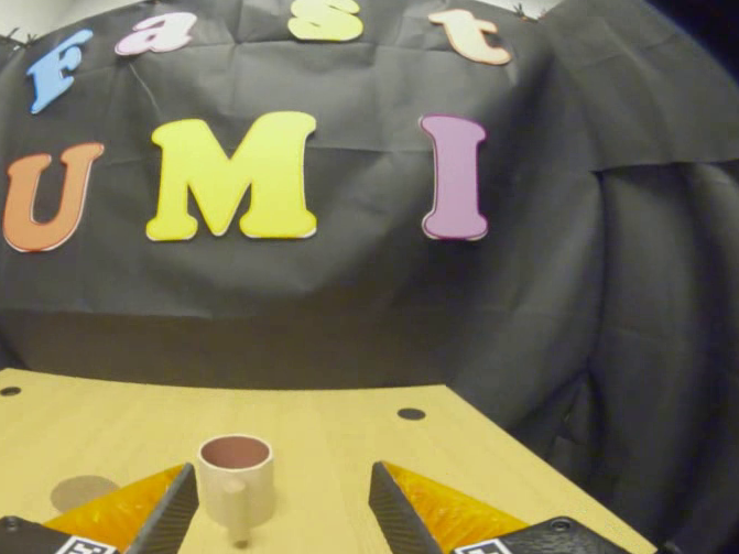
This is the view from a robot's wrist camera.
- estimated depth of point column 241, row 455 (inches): 12
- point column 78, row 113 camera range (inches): 21
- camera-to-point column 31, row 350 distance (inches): 19
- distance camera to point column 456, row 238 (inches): 27
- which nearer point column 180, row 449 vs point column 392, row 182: point column 180, row 449
